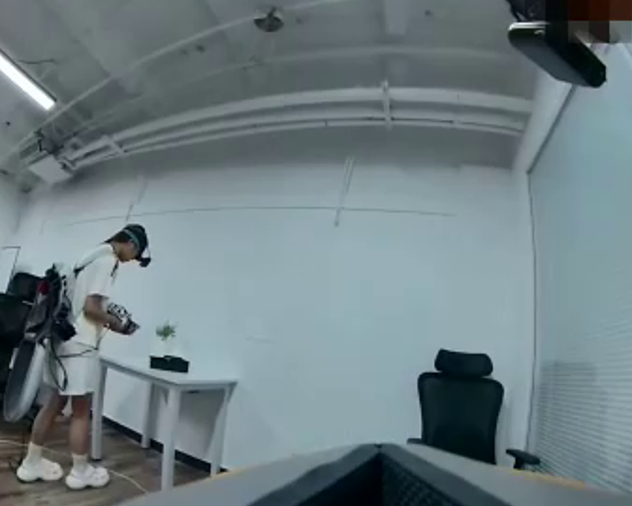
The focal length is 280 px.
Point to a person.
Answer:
[83,356]

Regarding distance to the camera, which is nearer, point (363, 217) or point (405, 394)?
point (405, 394)

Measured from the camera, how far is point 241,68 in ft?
8.269

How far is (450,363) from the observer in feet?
4.643

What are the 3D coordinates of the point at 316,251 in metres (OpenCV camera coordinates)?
(0.005, -0.016, 2.165)

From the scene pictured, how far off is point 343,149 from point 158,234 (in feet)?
6.497

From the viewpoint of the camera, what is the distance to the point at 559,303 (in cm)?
101.8

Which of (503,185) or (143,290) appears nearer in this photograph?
(503,185)

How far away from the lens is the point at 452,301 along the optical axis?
1.683m

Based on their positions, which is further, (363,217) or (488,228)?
(363,217)

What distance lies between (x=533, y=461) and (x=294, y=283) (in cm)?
184.2

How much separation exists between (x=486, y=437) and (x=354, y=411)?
830 millimetres

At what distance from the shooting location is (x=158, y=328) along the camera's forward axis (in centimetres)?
212.9

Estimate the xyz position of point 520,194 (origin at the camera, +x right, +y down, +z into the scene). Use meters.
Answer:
(1.411, -0.474, 1.703)

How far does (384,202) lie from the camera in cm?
216.1

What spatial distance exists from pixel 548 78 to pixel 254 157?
8.140ft

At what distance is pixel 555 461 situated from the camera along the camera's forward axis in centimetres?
70.7

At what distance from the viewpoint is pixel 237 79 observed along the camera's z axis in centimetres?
303.5
